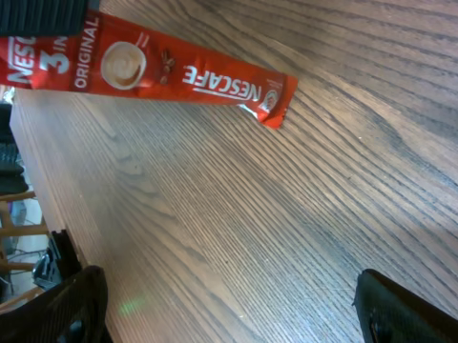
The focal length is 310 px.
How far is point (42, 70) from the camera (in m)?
0.10
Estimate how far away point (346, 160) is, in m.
0.17
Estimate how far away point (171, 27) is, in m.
0.27
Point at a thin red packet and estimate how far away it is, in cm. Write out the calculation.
Position in the image: (125, 61)
Edge pixels: (109, 94), (121, 20)
Apparent size = √((121 - 109)² + (94 - 20)²) = 75 px
Physical size ≈ 2.7 cm
Distance from the camera = focal length × physical size / apparent size = 310 × 2.7 / 75 = 11.2 cm
